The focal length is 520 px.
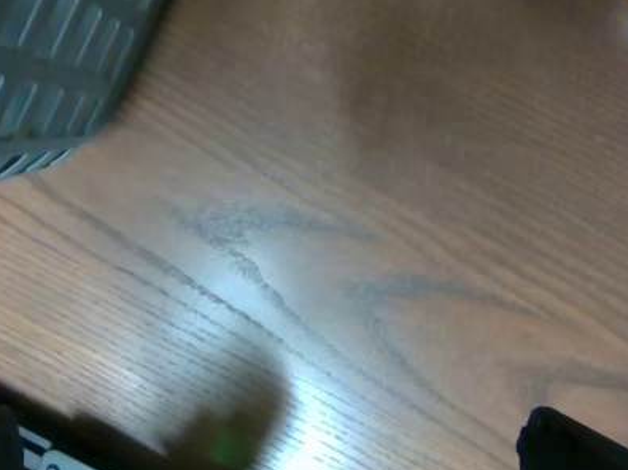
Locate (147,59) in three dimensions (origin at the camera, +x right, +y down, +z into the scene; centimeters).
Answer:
(-9.8, -10.3, 29.9)

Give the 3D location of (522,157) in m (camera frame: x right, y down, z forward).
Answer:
(0.113, -0.042, 0.296)

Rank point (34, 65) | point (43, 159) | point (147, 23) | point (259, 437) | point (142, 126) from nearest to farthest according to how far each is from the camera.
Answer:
point (34, 65), point (43, 159), point (147, 23), point (142, 126), point (259, 437)

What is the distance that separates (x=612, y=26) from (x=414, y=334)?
19.4cm

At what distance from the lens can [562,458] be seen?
0.266 feet

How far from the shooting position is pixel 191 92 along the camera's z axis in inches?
11.79

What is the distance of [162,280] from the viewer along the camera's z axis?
1.036 ft

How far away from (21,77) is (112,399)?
22.3cm

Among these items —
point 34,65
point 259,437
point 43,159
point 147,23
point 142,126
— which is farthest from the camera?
point 259,437

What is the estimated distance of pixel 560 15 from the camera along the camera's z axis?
0.938 ft

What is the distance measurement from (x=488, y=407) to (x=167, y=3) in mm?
303

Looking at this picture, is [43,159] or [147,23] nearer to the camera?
[43,159]

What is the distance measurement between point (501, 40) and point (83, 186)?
254mm

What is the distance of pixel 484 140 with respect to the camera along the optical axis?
0.971ft

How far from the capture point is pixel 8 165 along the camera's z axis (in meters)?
0.224

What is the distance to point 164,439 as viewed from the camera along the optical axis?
33.1cm

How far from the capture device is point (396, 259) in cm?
30.7

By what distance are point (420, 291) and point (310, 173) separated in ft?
0.309

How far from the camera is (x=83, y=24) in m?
0.209

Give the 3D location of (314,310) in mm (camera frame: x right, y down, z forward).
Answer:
(-1, 46, 314)

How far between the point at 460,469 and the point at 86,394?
0.246 metres

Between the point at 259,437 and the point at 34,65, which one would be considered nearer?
the point at 34,65

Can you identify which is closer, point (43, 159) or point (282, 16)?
point (43, 159)
